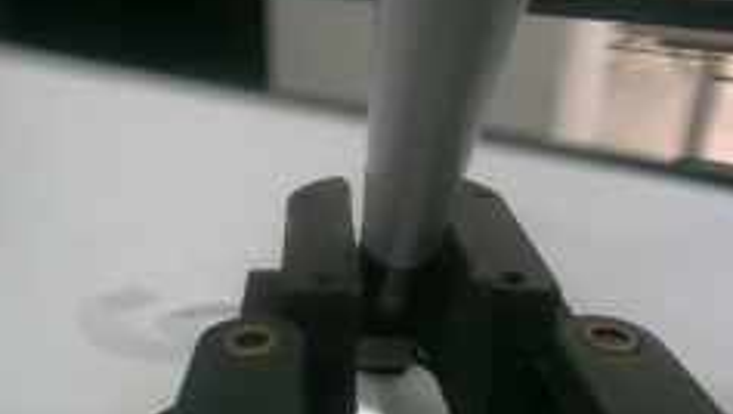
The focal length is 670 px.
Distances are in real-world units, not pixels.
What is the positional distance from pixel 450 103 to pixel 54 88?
0.165 meters

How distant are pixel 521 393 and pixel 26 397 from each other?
0.115m

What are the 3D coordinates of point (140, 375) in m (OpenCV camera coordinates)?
(-0.047, 0.035, 0.138)

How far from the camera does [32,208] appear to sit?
0.559 ft

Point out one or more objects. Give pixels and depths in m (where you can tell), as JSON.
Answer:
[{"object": "grey marker barrel", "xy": [450, 26]}, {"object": "grey stroke", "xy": [140, 325], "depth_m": 0.144}]

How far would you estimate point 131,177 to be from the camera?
0.166 meters

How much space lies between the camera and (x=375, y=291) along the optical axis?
0.094m

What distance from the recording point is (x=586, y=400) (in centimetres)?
6.4

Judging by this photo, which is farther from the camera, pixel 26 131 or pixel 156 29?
pixel 156 29

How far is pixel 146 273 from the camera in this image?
151mm

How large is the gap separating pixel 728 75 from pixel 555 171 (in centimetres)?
145.6

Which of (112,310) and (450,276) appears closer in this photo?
(450,276)

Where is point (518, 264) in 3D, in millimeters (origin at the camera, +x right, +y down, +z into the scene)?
(18, 7, 80)

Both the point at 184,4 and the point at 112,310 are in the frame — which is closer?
the point at 112,310

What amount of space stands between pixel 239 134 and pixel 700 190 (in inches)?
3.98

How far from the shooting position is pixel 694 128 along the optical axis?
4.710 feet

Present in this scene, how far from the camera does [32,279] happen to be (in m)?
0.159

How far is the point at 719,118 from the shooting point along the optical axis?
145.0 cm
